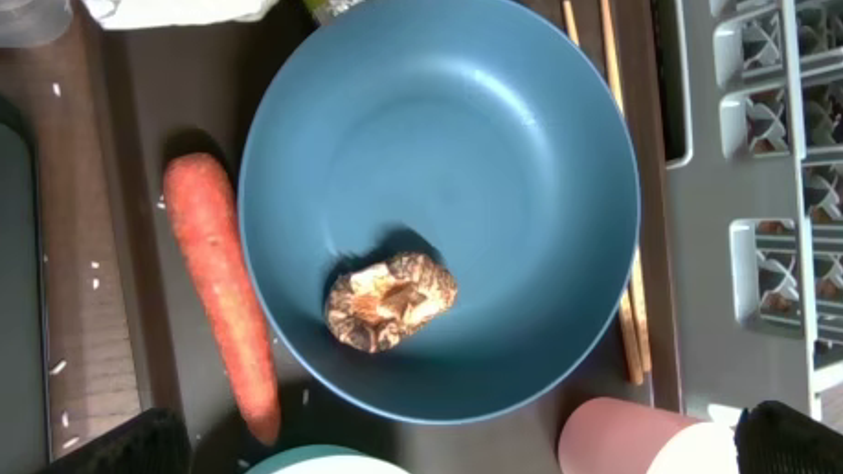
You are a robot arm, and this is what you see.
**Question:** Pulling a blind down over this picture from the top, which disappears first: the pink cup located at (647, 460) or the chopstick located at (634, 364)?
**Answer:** The chopstick

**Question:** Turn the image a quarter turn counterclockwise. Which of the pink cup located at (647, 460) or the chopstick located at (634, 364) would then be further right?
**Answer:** The pink cup

